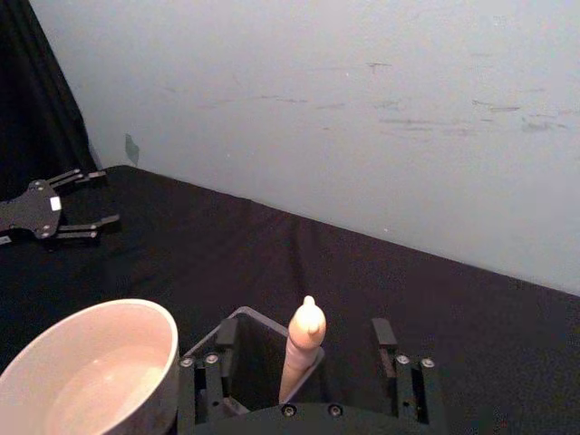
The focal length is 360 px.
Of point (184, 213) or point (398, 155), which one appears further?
point (184, 213)

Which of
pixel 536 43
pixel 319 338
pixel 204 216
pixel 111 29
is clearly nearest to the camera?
pixel 319 338

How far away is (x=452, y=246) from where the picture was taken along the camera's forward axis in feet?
1.383

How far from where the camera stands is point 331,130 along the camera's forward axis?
17.86 inches

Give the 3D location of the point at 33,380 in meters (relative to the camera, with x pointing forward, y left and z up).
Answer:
(0.277, 0.199, -0.127)

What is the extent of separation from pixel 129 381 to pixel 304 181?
33.2 centimetres

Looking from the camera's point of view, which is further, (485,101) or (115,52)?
(115,52)

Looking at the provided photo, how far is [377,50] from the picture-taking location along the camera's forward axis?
37.0cm

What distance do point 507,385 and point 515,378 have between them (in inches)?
0.43

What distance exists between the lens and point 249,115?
53.2 centimetres

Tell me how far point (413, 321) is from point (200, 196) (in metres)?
0.436

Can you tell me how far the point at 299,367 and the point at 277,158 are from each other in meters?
0.397

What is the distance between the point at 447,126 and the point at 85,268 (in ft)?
1.614

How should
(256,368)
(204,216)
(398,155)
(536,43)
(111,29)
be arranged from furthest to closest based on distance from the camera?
1. (111,29)
2. (204,216)
3. (398,155)
4. (536,43)
5. (256,368)

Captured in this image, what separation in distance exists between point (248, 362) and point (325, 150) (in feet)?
1.028

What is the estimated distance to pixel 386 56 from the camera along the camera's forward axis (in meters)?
0.367

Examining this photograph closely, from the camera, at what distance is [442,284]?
38.9 centimetres

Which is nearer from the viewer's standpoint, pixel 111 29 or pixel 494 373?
pixel 494 373

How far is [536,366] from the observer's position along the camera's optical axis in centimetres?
29.6

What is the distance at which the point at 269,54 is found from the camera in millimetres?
458

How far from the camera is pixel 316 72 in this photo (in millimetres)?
427

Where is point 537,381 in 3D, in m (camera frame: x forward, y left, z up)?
(0.287, -0.202, -0.132)

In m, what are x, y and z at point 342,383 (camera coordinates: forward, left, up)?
(0.305, -0.046, -0.142)
